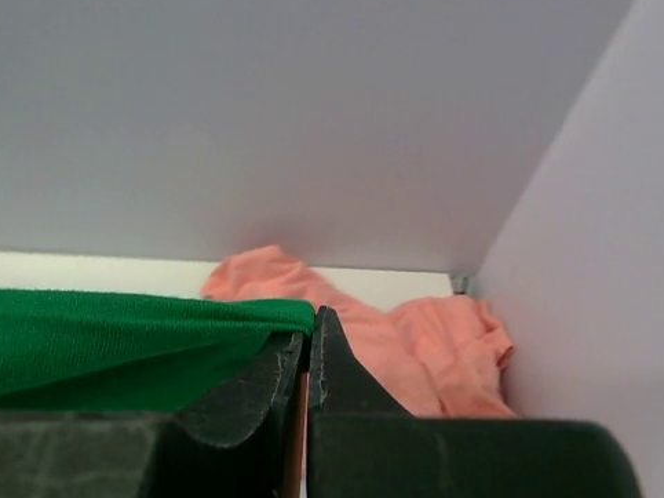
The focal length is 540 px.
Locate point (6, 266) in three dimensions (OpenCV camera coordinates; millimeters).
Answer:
(-426, 23, 704)

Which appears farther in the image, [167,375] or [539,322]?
[539,322]

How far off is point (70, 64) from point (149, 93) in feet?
0.244

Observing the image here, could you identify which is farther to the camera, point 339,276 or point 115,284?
point 339,276

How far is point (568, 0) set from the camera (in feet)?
1.587

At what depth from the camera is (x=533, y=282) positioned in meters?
0.653

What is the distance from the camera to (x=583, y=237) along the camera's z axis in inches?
21.97

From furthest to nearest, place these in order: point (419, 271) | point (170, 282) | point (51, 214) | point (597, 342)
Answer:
point (419, 271) > point (170, 282) > point (51, 214) > point (597, 342)

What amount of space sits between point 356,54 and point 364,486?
0.526 m

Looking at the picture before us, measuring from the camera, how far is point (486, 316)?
0.738 metres

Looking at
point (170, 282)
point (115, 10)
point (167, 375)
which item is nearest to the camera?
point (167, 375)

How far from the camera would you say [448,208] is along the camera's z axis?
0.698 metres

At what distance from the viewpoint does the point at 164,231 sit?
0.706 meters

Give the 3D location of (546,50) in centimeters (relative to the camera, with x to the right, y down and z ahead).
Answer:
(20.7, -19.2, 52.2)

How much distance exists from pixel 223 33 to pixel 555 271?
428 mm

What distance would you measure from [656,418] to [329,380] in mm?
463

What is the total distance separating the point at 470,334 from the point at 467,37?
14.79 inches

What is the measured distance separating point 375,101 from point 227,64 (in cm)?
15.2

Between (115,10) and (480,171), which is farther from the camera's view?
(480,171)

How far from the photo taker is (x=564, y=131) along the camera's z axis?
59.8 cm

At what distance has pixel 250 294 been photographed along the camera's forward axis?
2.249 feet

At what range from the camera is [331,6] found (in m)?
0.480

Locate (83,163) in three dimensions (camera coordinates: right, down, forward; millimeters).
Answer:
(-280, -96, 609)
